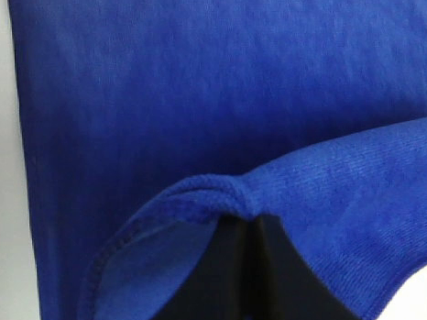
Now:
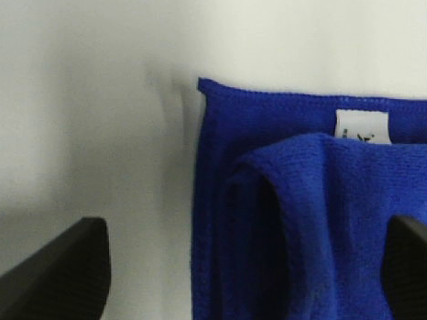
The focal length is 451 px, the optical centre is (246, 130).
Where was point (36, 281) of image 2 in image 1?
on the gripper
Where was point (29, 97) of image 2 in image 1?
out of view
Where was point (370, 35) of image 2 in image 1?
out of view
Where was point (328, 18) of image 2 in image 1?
out of view
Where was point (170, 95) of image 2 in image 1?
out of view
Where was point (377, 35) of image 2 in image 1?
out of view
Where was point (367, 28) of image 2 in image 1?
out of view
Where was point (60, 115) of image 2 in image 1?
out of view
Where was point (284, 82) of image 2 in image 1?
out of view
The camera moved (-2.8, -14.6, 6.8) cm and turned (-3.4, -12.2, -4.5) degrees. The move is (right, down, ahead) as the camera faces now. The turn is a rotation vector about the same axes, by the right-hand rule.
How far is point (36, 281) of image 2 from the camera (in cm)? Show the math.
Match in image 1: it moves with the camera, so can't triangulate
Estimated depth ≈ 8.4 cm
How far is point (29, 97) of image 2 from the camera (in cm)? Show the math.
Match in image 1: out of view, so can't triangulate
Estimated depth ≈ 14.2 cm
